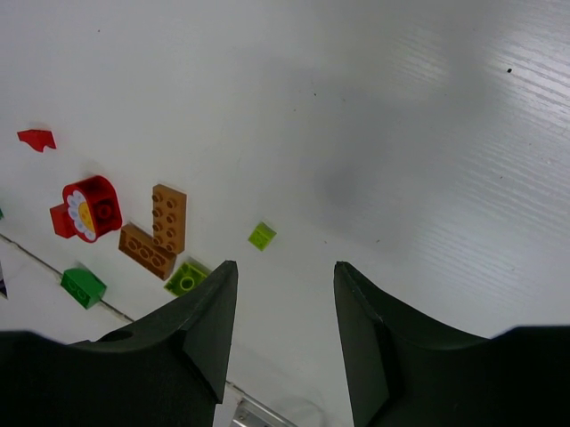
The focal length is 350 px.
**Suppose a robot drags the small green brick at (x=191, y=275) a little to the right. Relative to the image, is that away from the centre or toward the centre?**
Toward the centre

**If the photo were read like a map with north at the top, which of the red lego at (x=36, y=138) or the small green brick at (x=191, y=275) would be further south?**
The small green brick

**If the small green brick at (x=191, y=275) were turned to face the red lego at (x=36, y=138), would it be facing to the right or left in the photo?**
Left

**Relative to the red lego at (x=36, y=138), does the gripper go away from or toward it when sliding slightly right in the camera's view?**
Away from

